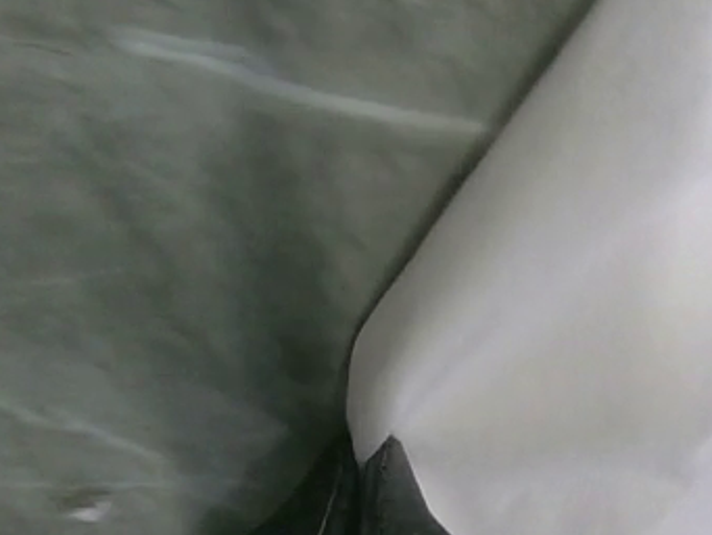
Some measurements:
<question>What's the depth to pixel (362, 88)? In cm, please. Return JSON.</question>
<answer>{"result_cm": 11.5}</answer>
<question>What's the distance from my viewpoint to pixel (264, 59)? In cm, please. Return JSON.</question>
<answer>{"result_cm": 11.0}</answer>
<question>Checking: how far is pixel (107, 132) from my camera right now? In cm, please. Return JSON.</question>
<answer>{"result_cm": 11.1}</answer>
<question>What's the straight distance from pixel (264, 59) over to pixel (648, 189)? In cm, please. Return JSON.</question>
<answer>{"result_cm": 6.3}</answer>
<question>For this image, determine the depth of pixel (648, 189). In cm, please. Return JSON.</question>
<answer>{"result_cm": 12.9}</answer>
